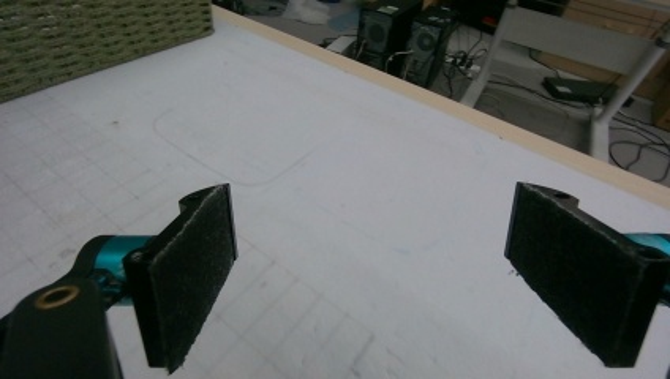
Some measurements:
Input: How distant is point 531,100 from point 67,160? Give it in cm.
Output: 208.7
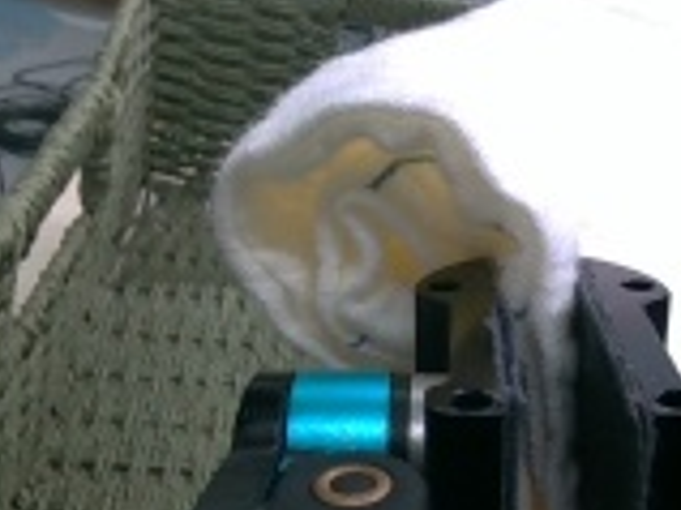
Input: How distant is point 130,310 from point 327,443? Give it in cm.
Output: 31.8
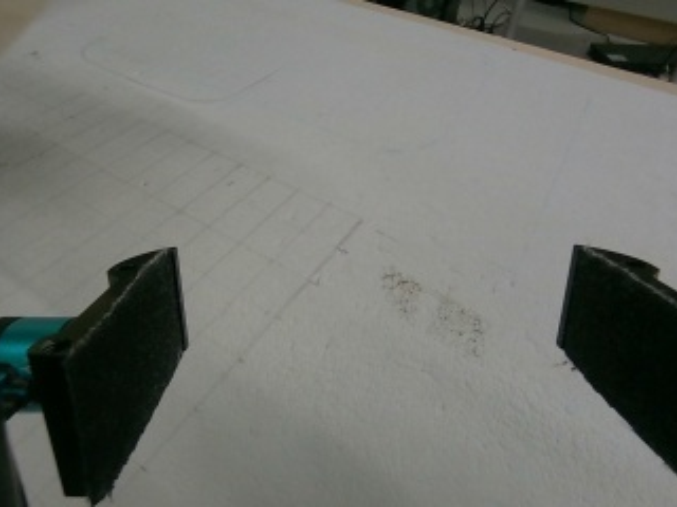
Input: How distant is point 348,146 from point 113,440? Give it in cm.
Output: 22.7
